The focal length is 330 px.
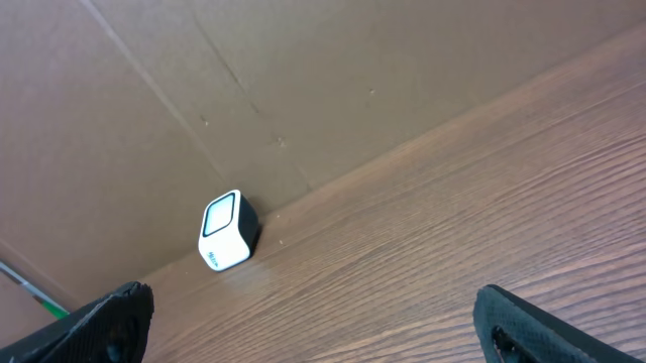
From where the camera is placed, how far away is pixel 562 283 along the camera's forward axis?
0.819 ft

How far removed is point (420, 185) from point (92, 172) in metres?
0.67

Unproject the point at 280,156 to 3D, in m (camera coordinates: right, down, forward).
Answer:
(-0.078, -0.046, 0.643)

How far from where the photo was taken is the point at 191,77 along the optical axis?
1.913 ft

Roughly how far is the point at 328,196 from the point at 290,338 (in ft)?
0.94

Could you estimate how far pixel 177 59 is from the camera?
1.873 ft

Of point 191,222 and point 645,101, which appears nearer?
point 645,101

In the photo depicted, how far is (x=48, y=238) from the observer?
2.643 ft

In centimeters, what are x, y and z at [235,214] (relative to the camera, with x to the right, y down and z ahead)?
(-14.9, 6.0, 57.9)

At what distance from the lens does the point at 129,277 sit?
0.84m

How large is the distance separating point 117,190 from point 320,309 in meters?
0.57

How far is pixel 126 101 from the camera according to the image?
61.5 centimetres

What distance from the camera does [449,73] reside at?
548 millimetres

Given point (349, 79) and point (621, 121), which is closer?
point (621, 121)

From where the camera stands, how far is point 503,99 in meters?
0.54

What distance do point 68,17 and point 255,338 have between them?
1.993 ft

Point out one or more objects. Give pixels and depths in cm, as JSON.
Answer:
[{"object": "cardboard wall", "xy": [302, 82], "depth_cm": 57.3}]

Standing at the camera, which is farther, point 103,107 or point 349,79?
point 103,107
